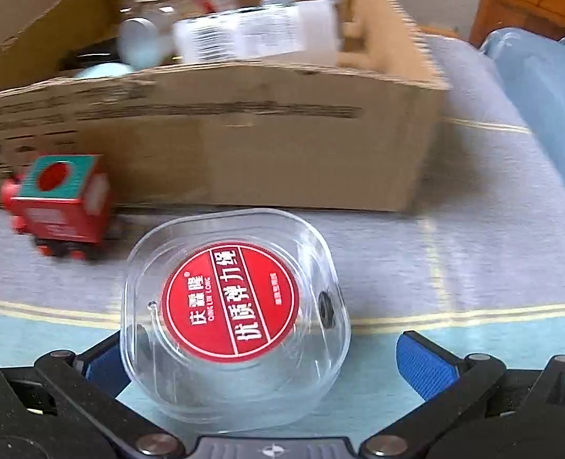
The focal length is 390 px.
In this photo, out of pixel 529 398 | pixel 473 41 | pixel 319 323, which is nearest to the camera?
pixel 529 398

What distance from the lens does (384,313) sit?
15.9 cm

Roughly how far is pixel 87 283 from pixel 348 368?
12.1 cm

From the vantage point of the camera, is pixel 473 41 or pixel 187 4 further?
pixel 473 41

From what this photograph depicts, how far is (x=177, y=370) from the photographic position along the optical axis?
0.10m

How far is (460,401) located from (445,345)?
0.09 meters

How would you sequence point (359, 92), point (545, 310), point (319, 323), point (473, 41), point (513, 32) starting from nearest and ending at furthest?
point (319, 323)
point (359, 92)
point (545, 310)
point (513, 32)
point (473, 41)

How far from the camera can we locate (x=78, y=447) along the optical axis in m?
0.05

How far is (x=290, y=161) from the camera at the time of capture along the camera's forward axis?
0.16 metres

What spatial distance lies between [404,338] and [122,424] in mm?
90

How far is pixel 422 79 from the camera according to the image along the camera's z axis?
5.87 inches

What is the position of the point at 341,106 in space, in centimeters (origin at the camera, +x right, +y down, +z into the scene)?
(2.2, -4.6, 13.9)

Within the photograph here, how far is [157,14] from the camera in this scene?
20.9 cm

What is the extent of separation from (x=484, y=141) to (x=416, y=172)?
0.385 feet

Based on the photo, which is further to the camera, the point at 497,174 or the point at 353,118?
the point at 497,174

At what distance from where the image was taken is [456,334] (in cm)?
15.4

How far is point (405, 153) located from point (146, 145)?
0.11 meters

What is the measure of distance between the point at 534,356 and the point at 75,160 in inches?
8.69

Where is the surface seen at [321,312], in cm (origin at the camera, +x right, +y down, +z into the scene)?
(1.1, 2.4, 11.1)

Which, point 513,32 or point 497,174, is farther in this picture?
point 513,32

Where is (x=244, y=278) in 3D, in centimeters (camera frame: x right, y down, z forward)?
(-1.1, 1.4, 10.8)

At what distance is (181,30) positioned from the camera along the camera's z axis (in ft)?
0.56

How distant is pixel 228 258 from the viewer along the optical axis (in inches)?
4.39
